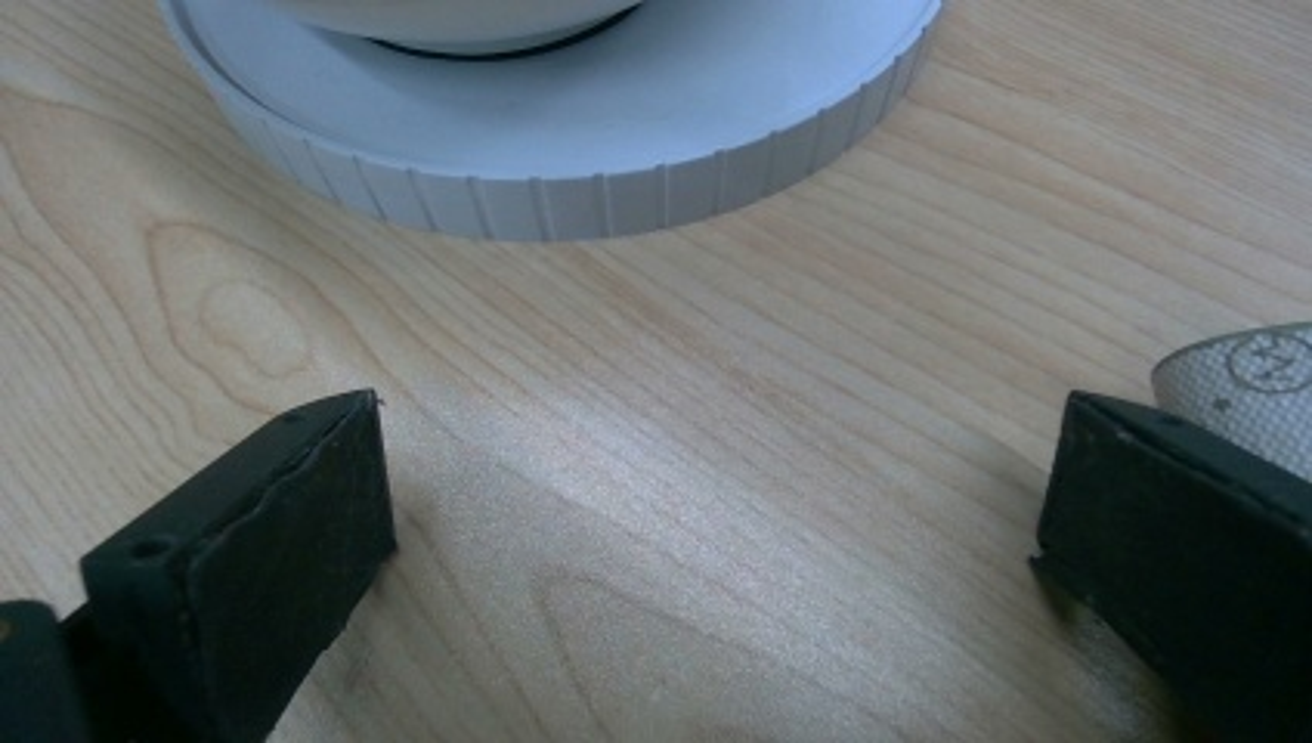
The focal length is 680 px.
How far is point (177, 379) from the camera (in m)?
0.108
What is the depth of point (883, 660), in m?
0.088
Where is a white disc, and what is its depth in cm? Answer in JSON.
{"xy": [589, 106], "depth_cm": 11.8}
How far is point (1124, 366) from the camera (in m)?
0.107
